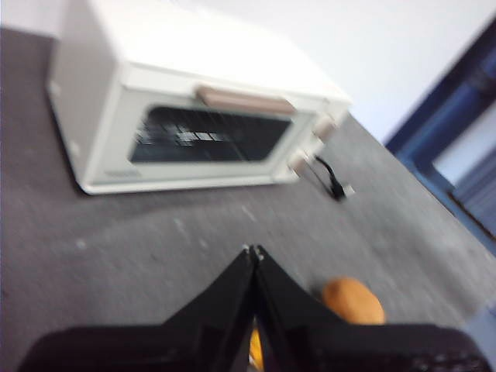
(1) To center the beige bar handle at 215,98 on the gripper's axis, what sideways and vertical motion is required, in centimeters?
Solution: The gripper should go 4.0 cm left and 2.9 cm up.
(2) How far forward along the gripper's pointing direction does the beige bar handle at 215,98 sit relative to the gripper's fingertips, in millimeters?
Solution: Roughly 267 mm ahead of the tips.
